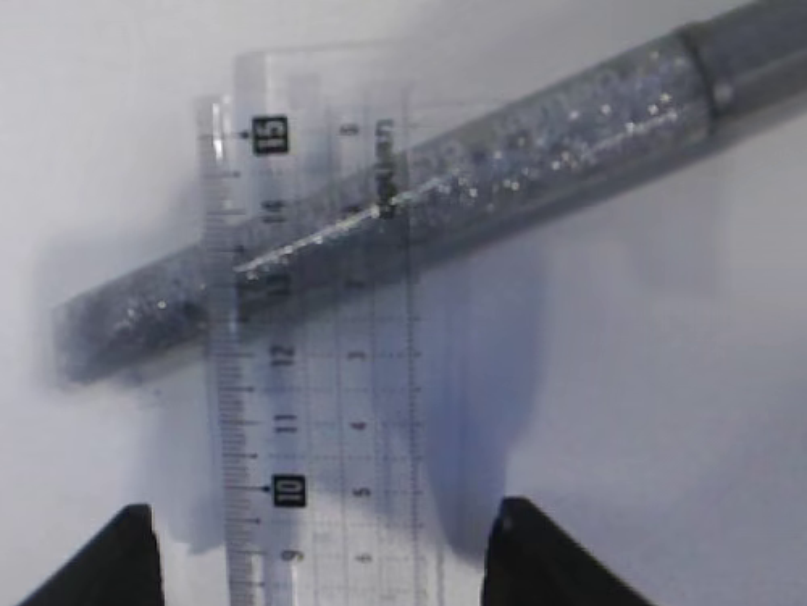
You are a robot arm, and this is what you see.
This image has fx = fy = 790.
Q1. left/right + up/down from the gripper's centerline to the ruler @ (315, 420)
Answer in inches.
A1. left by 0.0 inches, then up by 0.7 inches

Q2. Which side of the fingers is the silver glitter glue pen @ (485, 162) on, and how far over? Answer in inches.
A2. right by 0.9 inches

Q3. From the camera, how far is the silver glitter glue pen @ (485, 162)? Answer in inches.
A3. 4.1 inches

